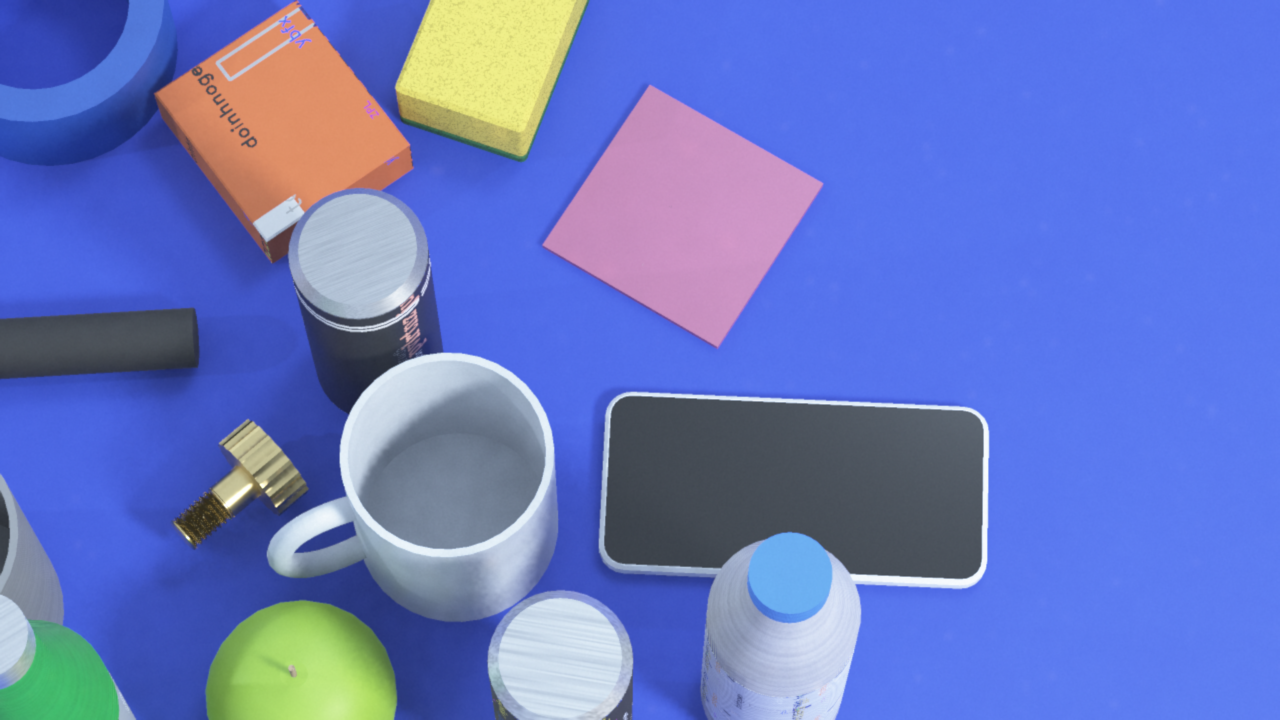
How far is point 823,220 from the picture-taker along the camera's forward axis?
4.853 feet

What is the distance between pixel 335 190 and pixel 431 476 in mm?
125

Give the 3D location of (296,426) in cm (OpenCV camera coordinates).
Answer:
(-14.1, 2.7, 144.8)

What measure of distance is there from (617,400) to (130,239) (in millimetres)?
217

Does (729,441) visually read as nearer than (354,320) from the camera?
No

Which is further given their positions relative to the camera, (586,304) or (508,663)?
(586,304)

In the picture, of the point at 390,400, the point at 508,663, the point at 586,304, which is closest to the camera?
the point at 508,663

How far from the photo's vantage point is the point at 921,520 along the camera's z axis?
4.685ft

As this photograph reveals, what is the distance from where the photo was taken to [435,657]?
4.648 ft

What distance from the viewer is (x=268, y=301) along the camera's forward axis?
1.466m

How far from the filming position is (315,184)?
4.770 ft

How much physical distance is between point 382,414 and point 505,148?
152 millimetres

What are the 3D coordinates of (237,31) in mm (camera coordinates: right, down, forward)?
(-172, -141, 1506)

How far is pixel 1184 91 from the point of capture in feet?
4.918

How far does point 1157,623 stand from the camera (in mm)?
1423

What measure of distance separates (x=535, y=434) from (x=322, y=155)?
164mm

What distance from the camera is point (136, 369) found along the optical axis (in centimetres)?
144.2
